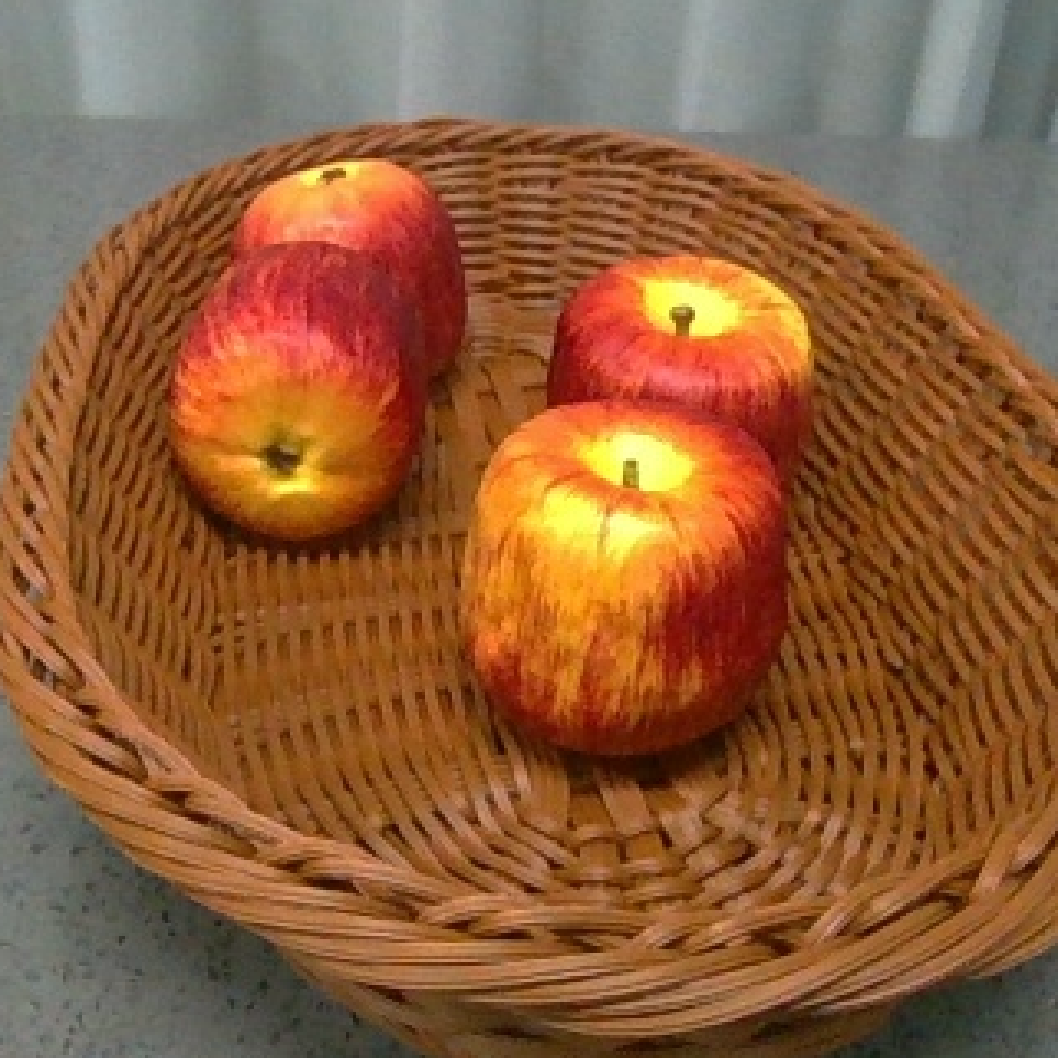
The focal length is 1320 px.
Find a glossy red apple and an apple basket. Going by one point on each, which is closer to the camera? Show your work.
Glossy red apple: pixel (367, 205), depth ≈ 37.0 cm
Apple basket: pixel (585, 931), depth ≈ 17.5 cm
Comparison: 17.5 < 37.0
Closer: apple basket
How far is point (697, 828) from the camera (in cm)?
26.1
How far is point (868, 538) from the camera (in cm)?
33.4
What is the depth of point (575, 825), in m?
0.264
